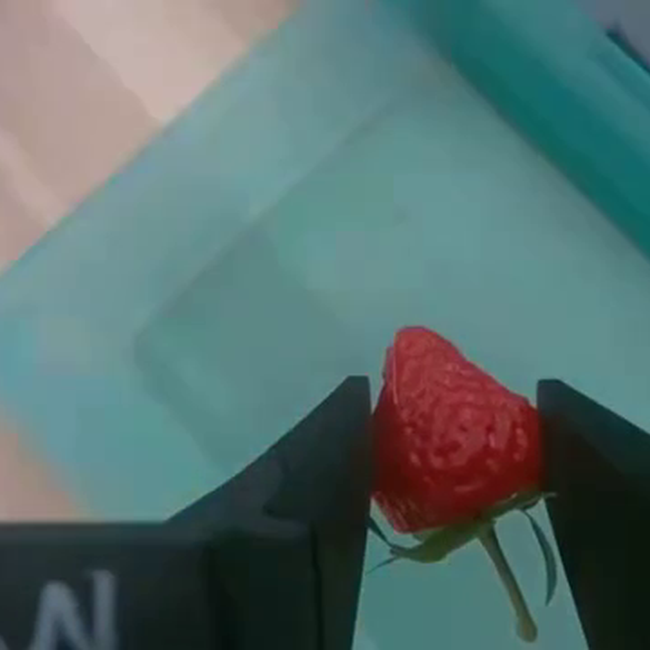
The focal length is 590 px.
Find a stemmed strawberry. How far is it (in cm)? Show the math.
Location: (455, 425)
Edges: (376, 480), (538, 486)
Span in the image = √((538 - 376)² + (486 - 480)²) = 162 px
Physical span ≈ 2.7 cm
Distance = focal length × physical span / span in the image = 590 × 2.7 / 162 = 9.8 cm
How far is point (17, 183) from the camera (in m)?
0.23
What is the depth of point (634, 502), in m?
0.07
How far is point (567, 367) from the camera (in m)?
0.21
